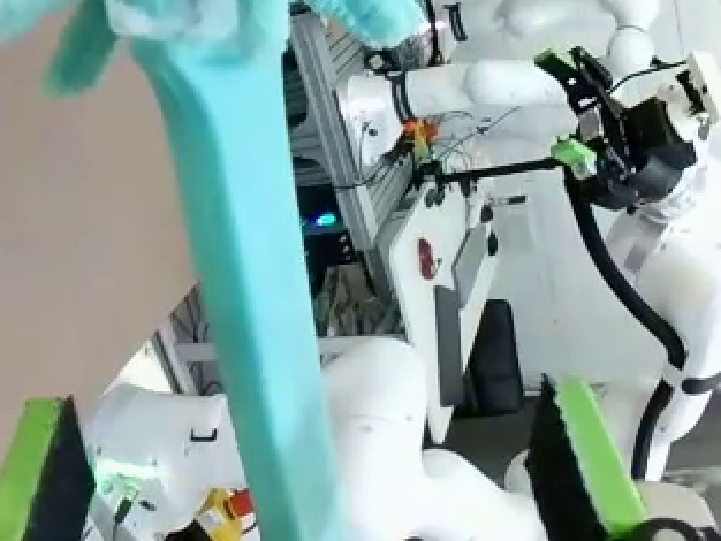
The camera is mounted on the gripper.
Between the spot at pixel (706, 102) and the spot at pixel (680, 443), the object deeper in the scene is the spot at pixel (680, 443).
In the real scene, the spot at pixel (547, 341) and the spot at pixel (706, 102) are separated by 3.35 m, point to point.
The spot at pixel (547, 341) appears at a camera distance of 3.98 m.
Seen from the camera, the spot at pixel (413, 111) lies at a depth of 1.96 m.
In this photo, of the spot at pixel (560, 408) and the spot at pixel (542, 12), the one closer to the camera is the spot at pixel (560, 408).
